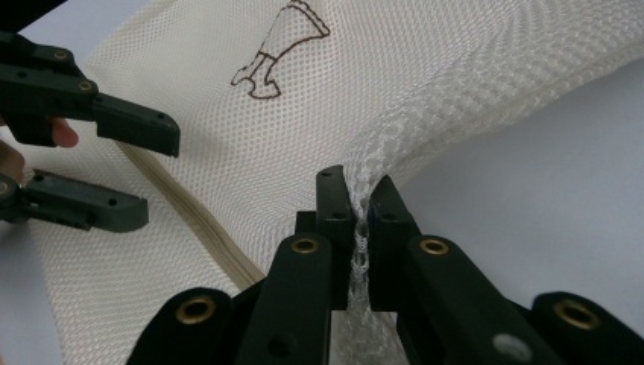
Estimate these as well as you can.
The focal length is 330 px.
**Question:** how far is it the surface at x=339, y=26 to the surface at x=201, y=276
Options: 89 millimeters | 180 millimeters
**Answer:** 180 millimeters

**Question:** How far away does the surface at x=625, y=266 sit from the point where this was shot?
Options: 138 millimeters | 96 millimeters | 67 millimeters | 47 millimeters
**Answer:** 138 millimeters

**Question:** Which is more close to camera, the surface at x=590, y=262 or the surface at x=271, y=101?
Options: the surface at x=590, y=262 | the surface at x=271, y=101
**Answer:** the surface at x=590, y=262

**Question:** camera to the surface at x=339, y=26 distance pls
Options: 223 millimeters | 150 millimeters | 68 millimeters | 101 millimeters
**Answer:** 223 millimeters

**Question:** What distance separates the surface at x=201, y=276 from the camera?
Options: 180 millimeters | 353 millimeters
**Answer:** 180 millimeters

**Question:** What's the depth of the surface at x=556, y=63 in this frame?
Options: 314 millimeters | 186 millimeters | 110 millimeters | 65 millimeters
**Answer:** 110 millimeters

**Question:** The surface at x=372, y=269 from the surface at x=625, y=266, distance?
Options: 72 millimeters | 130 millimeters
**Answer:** 130 millimeters

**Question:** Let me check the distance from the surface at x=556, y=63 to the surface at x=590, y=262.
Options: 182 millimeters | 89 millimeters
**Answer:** 89 millimeters

